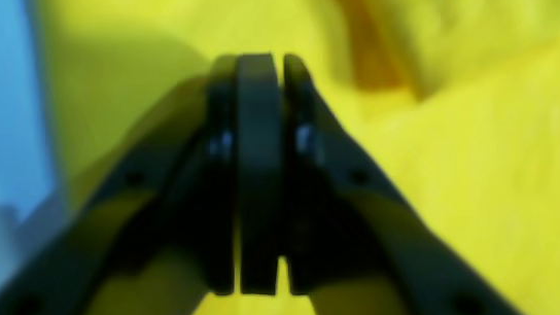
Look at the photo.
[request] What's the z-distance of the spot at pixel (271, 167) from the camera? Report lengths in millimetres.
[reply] 95 mm
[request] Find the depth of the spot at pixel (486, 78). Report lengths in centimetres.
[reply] 16.8 cm
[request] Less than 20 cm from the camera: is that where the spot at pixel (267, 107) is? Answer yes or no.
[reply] yes
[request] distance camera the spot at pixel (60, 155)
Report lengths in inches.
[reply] 5.2 in
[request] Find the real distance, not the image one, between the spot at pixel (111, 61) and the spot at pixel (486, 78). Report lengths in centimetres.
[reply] 10.8 cm
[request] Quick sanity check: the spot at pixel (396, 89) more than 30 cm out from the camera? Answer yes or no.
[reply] no
